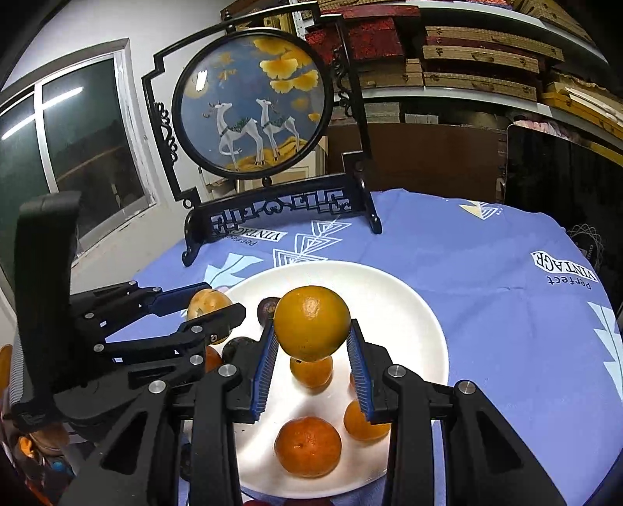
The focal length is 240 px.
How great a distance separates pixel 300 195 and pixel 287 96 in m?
0.194

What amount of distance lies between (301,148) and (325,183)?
0.270ft

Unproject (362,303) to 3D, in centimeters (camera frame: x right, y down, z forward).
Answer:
(5.5, 4.3, 26.1)

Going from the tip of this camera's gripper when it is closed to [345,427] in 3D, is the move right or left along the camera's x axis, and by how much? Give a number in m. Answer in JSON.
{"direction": "right", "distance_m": 0.024}

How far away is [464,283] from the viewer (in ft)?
0.857

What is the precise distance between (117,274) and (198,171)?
778 mm

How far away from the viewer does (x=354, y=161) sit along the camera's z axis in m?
0.410

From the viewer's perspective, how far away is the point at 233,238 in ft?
1.590

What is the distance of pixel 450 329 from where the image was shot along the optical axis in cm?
21.6

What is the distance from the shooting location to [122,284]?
15.0 centimetres

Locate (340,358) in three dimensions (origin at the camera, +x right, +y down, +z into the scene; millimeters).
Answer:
(26, 89, 214)

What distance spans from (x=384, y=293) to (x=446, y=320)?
0.077m

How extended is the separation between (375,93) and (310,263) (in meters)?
0.999

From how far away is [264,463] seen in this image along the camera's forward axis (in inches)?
5.37

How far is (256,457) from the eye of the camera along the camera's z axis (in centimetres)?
14.1

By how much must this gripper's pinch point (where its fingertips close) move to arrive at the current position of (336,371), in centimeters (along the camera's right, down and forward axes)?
(2.0, 6.1, 7.5)

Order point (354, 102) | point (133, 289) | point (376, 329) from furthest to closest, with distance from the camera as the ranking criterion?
1. point (354, 102)
2. point (376, 329)
3. point (133, 289)

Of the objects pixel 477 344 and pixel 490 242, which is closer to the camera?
pixel 477 344

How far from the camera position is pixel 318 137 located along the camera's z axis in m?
0.381

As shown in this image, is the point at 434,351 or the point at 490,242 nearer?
the point at 434,351

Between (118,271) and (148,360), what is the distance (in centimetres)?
129.7

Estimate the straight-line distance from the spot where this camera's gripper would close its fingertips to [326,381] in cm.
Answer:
8.5

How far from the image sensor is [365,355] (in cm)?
8.4

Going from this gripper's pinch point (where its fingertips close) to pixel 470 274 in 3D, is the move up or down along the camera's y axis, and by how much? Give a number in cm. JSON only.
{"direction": "up", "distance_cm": 2.4}

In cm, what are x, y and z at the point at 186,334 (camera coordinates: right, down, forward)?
(-7.1, 3.9, 11.7)

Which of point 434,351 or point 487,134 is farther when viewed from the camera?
point 487,134

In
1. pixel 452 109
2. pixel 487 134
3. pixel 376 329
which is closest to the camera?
pixel 376 329
